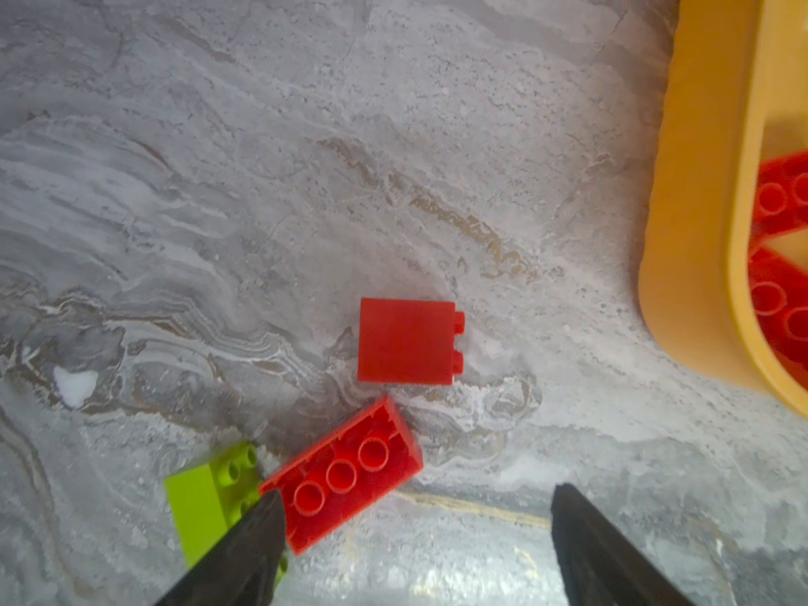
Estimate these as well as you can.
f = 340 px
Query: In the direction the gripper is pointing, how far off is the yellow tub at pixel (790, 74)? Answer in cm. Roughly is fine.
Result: The yellow tub at pixel (790, 74) is 14 centimetres ahead.
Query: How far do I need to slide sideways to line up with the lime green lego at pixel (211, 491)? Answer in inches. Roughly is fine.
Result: Looks like 3 inches left.
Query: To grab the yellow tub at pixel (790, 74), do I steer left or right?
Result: Hmm, right.
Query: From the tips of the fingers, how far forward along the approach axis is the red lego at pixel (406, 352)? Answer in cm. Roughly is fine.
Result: 5 centimetres.
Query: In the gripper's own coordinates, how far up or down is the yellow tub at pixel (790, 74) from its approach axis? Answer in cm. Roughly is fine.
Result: The gripper's vertical error to the yellow tub at pixel (790, 74), expressed in its own frame, is 11 centimetres up.
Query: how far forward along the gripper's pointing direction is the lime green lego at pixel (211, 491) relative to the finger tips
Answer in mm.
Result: About 26 millimetres.
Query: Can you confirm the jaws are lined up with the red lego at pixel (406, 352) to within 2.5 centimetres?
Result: yes
